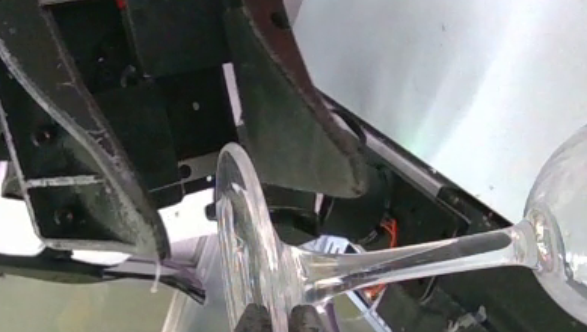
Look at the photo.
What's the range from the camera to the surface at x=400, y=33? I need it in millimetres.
571 mm
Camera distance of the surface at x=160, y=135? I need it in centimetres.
25.9 cm
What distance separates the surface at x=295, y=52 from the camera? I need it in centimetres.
24.3 cm
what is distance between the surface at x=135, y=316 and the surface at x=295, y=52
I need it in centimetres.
70.0 cm
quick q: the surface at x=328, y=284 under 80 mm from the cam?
No
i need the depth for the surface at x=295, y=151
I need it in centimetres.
23.9 cm
